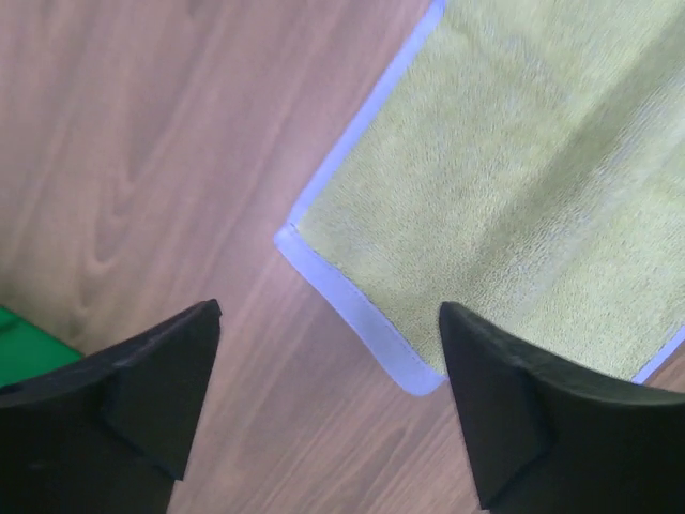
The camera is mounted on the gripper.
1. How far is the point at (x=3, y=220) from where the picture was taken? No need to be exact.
Somewhere near 26 cm.
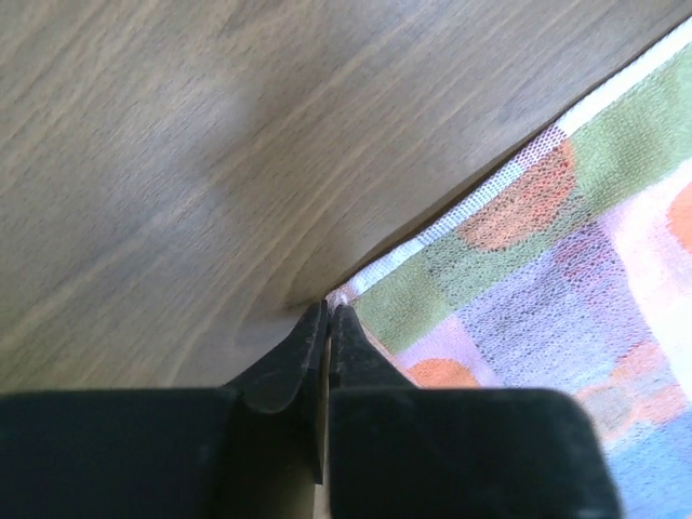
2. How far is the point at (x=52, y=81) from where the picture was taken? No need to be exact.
Somewhere near 12 cm.
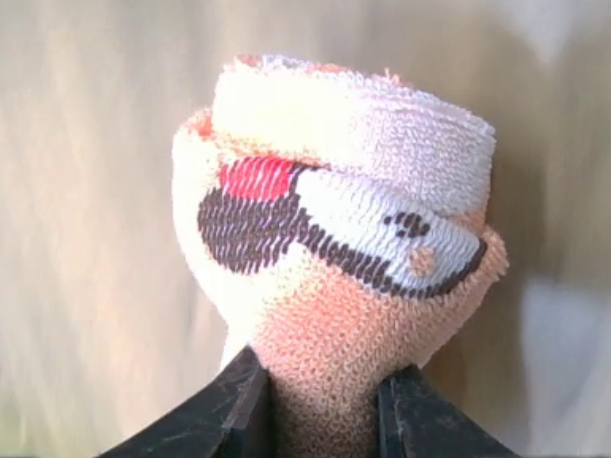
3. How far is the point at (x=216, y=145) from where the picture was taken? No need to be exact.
Somewhere near 12 cm.
